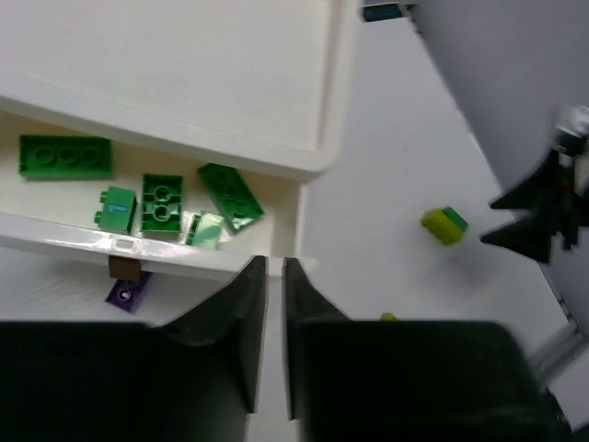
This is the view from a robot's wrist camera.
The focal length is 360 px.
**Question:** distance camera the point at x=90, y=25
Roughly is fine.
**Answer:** ~24 cm

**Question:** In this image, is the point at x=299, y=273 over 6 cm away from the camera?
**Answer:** Yes

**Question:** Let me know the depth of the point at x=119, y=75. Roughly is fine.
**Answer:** ~24 cm

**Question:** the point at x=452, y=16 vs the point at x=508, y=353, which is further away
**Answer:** The point at x=452, y=16

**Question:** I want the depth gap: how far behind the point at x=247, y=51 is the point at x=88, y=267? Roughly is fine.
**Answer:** ~14 cm

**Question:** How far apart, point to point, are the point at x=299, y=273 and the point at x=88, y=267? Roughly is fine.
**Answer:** ~38 cm

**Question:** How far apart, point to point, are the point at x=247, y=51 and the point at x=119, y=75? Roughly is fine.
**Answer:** ~10 cm

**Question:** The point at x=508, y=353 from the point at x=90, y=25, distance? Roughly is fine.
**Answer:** ~30 cm

